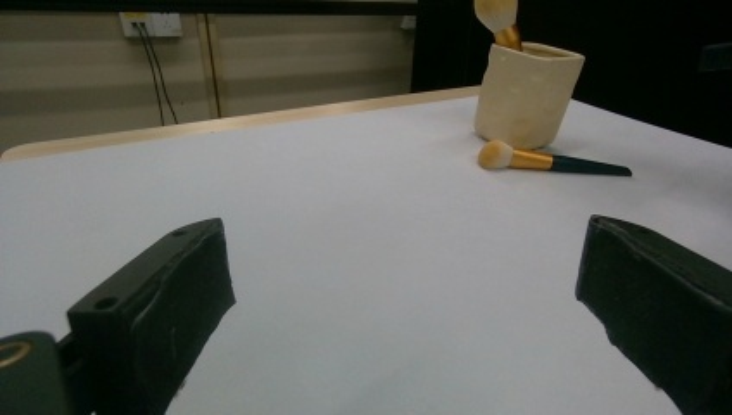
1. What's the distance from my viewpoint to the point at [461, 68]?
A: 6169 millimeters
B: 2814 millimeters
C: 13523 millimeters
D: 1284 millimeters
D
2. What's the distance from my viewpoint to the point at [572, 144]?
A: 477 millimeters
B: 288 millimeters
A
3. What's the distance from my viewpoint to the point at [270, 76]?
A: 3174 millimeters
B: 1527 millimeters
B
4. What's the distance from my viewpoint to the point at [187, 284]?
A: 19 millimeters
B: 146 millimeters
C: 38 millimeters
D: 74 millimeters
D
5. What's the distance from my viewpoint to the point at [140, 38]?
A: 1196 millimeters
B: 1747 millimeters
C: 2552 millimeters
A
